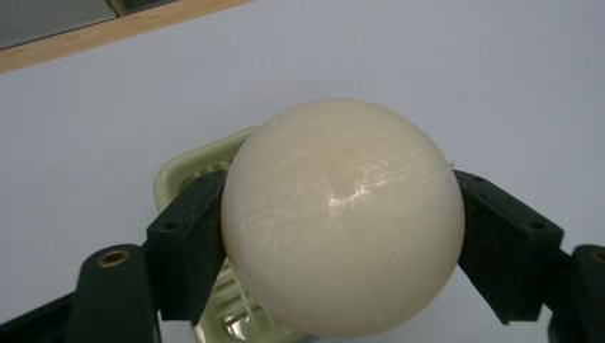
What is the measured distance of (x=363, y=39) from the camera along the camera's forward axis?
0.926 feet

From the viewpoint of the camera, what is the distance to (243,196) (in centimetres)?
7.6

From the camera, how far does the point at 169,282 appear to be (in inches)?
2.65

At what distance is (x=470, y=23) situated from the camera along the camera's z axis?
0.290 metres

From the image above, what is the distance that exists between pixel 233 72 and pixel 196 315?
0.229 meters

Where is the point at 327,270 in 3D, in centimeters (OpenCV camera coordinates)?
(0.6, 2.2, 6.7)

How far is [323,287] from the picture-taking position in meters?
0.067

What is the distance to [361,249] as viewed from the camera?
6.8 cm

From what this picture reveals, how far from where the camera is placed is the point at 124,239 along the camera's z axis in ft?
0.643

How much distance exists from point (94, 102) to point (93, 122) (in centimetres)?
2.2

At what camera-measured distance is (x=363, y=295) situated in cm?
6.7

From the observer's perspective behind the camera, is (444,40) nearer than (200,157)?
No

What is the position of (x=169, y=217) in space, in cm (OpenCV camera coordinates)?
(-3.0, 1.1, 7.1)

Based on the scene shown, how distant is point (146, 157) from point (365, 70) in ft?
0.618

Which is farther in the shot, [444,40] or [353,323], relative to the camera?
[444,40]

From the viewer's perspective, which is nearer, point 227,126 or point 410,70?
point 227,126

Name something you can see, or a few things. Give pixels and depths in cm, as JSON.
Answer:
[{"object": "pale green square dish", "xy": [186, 170], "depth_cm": 18.9}, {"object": "cream ball", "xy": [343, 215], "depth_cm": 6.9}]

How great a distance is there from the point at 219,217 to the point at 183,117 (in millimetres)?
183
